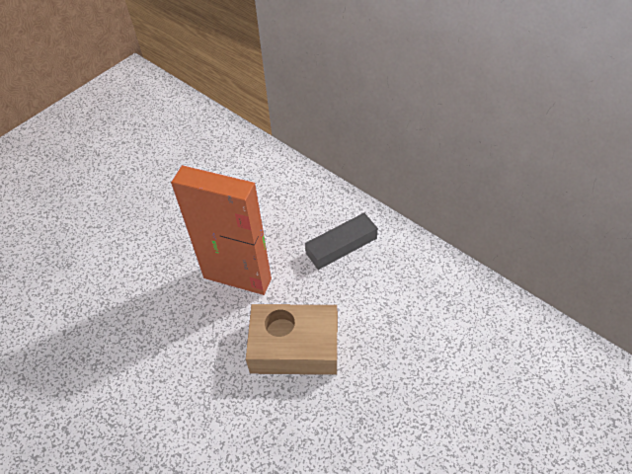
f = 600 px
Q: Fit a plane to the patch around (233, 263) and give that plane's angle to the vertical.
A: about 0°
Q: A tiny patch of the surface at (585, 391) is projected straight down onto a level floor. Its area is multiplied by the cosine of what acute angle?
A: about 0°
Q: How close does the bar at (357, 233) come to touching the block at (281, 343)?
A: about 67 mm
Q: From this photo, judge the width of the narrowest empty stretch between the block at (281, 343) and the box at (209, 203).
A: about 31 mm
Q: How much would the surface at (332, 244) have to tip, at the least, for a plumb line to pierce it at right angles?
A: about 1°
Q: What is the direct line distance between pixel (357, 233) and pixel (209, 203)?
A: about 206 mm
